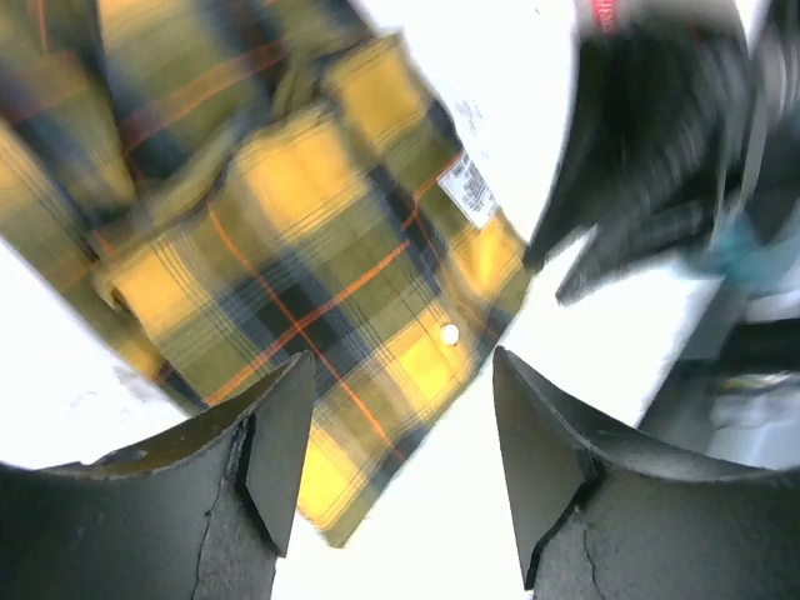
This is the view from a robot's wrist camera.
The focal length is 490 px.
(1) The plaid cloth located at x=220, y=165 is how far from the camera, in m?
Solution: 0.254m
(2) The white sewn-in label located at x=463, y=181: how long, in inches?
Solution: 1.8in
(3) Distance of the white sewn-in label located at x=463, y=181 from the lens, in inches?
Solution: 13.5in
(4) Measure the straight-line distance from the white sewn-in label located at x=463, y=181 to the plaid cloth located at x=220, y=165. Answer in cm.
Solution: 16.4cm
